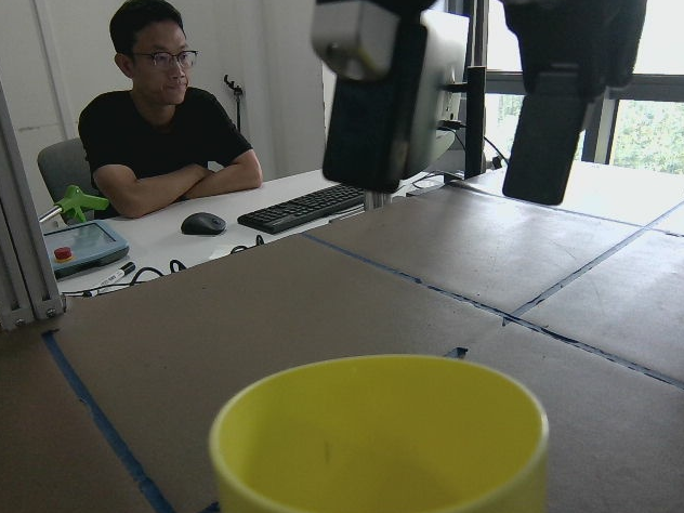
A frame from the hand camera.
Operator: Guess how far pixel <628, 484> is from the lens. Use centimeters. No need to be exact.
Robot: approximately 35 cm
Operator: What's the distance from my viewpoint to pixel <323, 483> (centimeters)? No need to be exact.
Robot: approximately 13 cm
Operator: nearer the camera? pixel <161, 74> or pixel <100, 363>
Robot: pixel <100, 363>
